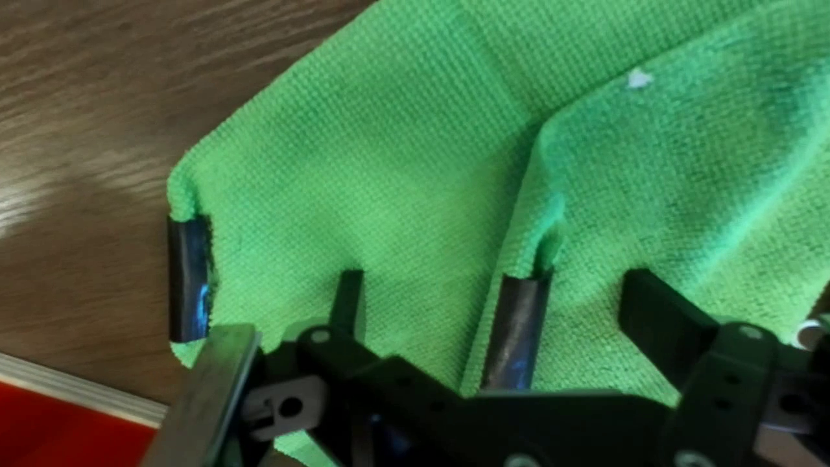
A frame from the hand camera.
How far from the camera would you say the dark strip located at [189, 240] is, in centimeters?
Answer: 15.3cm
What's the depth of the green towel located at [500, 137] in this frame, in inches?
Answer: 5.6in
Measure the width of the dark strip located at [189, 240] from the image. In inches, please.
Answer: 0.5in
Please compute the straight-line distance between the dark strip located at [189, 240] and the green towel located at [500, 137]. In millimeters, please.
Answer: 103mm
